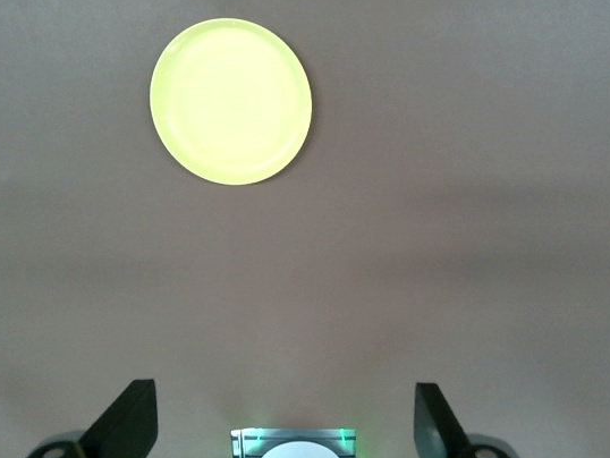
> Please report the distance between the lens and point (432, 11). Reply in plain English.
19.1 inches from the camera.
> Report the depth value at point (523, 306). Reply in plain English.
23.4 inches or so.
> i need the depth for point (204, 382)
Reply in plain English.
The depth is 25.2 inches.
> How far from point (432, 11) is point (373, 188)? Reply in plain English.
Approximately 8.3 inches.
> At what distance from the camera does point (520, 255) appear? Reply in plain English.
Somewhere near 22.5 inches.
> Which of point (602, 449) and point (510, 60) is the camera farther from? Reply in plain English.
Looks like point (602, 449).
